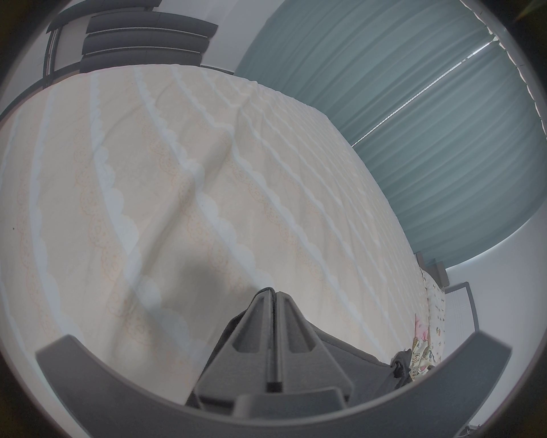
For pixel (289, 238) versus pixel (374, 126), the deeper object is pixel (374, 126).
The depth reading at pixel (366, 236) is 326 mm.
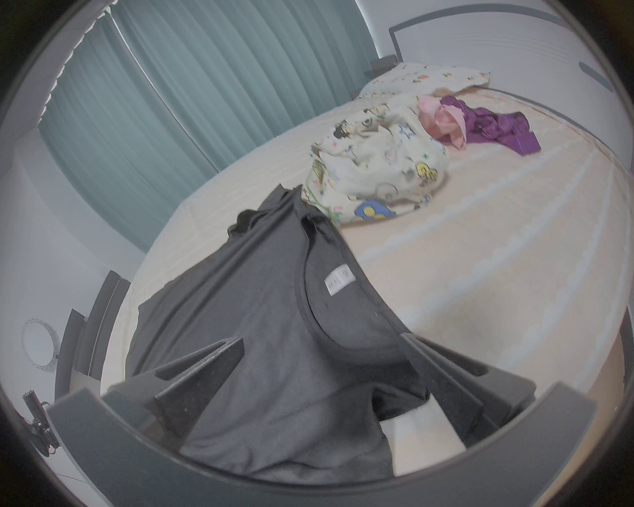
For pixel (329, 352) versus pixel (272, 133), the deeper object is pixel (272, 133).
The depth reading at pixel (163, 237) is 736 mm.
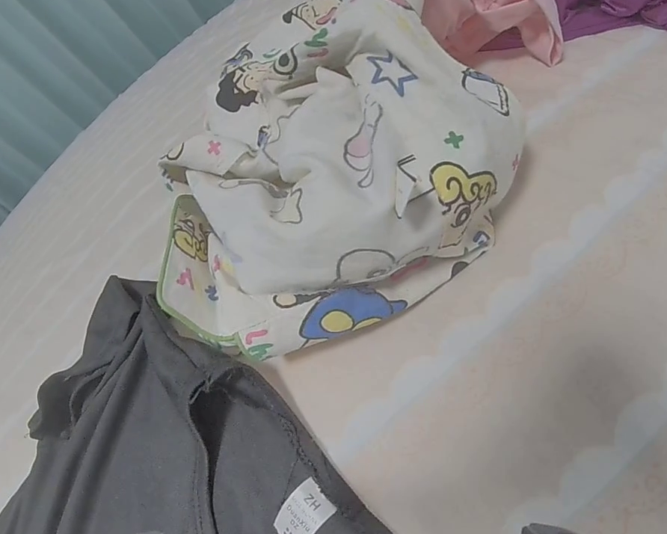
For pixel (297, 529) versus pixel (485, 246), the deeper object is pixel (485, 246).
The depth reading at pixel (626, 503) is 100 mm.
